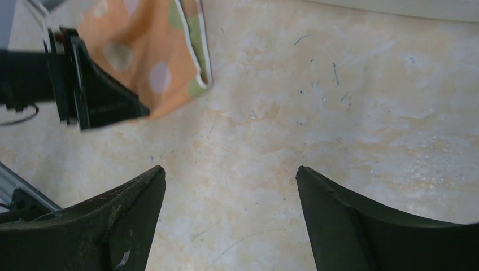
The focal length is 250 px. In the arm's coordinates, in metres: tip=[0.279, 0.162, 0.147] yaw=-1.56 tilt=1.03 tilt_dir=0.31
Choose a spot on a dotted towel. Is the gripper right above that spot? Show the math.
Dotted towel: at (152, 51)
Going straight down, the gripper lands at: (289, 165)
Gap right in the picture ≈ -0.202 m
Gap up in the picture ≈ 0.168 m
Picture right, in the arm's axes = (cos(yaw), sin(yaw)) = (cos(-1.56), sin(-1.56)) = (0.011, -1.000)
Picture up, in the arm's axes = (-sin(yaw), cos(yaw)) = (1.000, 0.011)
Move = gap right × picture right + gap up × picture up = -0.202 × (0.011, -1.000) + 0.168 × (1.000, 0.011) = (0.166, 0.204) m
Target = tip + move = (0.279, 0.162) + (0.166, 0.204) = (0.445, 0.366) m
Length of the move = √(0.166² + 0.204²) = 0.263 m
Lined up (within 0.02 m)? 0.263 ≥ 0.02, so no
